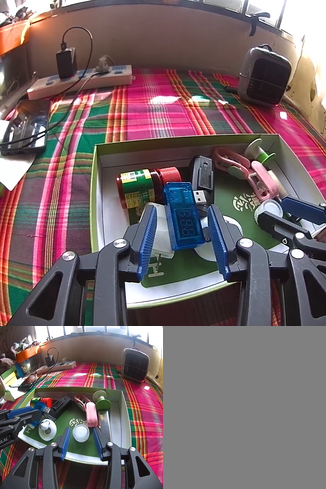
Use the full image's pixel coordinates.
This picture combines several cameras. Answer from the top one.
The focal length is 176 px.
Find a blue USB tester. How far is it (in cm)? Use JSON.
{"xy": [184, 222], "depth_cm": 12.2}
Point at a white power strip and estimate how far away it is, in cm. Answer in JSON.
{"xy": [111, 79], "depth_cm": 31.6}
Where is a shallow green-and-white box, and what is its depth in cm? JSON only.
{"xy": [94, 187], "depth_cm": 13.4}
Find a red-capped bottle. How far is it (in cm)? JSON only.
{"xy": [139, 188], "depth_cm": 14.0}
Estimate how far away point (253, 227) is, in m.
0.161
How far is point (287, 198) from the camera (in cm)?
16.0
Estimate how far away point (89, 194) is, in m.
0.160
